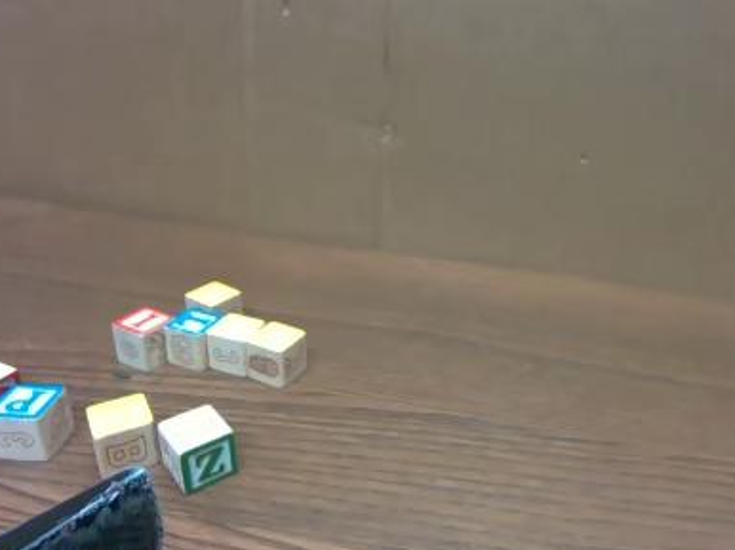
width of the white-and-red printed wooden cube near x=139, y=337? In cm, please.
3.4 centimetres

